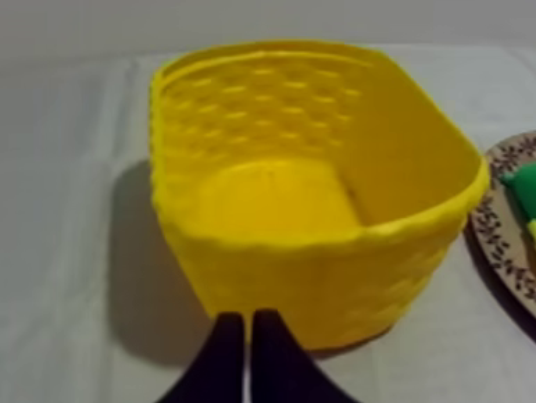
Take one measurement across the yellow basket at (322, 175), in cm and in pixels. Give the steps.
Actual size: about 17.3 cm
Edge pixels: (153, 195), (481, 195)
Size in pixels = 481 - 153 = 328 px
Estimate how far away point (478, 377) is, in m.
0.306
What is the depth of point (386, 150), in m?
0.403
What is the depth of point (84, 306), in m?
0.362
